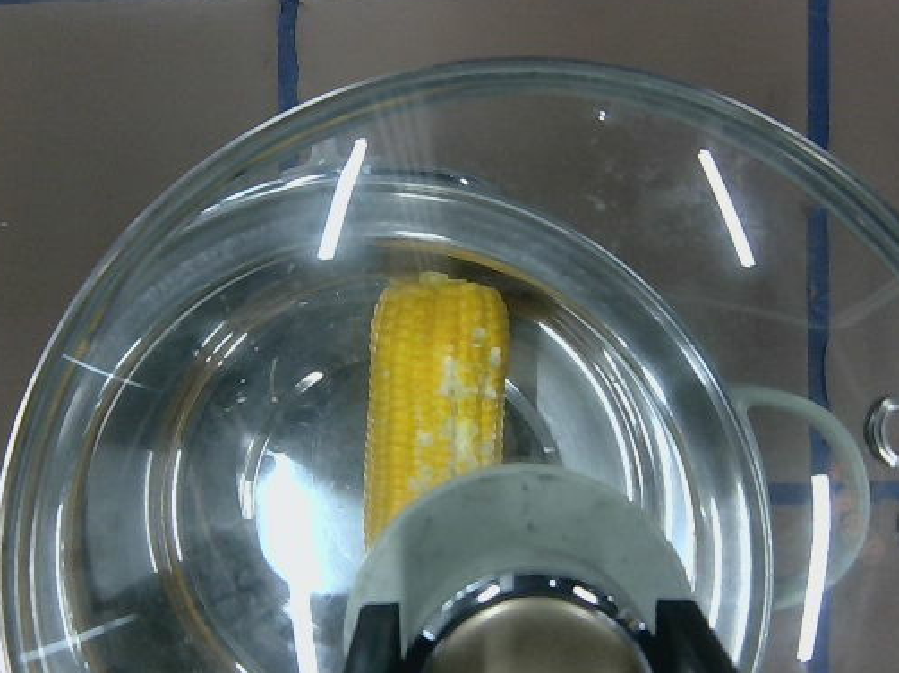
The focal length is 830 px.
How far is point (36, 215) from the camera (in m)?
0.386
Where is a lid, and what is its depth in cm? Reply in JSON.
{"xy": [742, 348], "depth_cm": 37.8}
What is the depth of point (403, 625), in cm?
14.8
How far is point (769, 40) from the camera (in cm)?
37.5
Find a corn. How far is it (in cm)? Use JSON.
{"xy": [439, 330], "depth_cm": 29.0}
